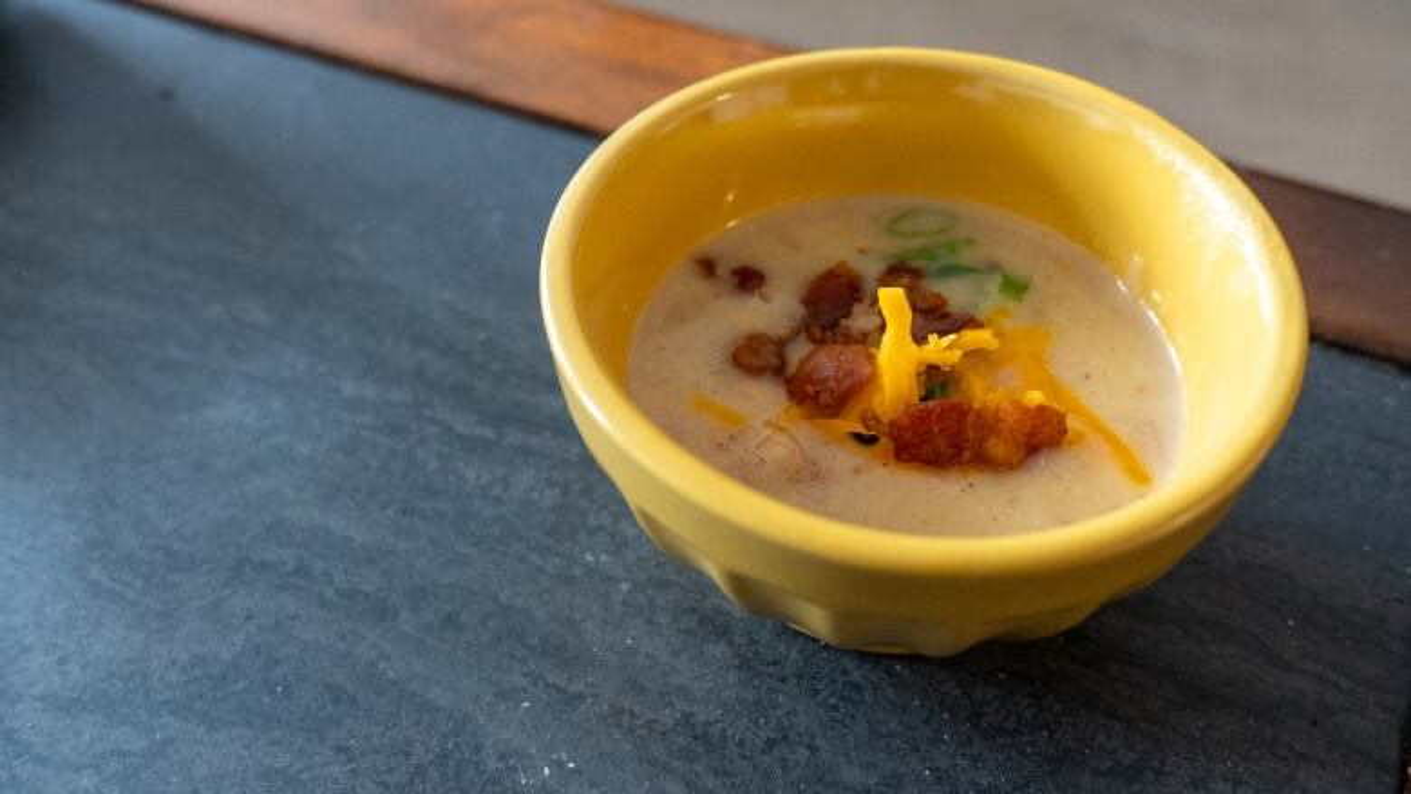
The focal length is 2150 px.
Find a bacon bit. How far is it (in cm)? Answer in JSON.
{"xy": [975, 433], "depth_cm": 35.4}
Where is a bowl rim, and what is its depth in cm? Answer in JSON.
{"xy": [898, 541], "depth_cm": 31.3}
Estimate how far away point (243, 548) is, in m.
0.397
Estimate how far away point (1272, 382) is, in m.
0.334
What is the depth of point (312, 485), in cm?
40.8
